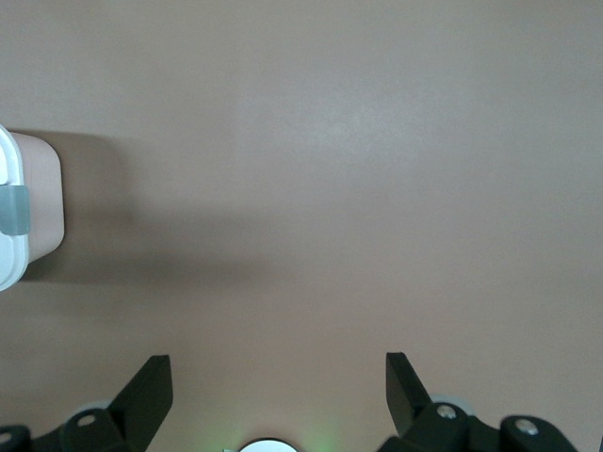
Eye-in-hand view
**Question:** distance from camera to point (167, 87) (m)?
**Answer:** Roughly 0.586 m.

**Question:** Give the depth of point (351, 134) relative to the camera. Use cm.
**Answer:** Roughly 61.0 cm.

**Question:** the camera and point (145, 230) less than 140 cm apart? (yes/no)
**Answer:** Yes.

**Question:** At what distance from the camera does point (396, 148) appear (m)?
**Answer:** Roughly 0.617 m.

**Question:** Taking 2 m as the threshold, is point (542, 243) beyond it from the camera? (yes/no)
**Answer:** No.

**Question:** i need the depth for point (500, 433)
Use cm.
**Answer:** Roughly 10.0 cm.

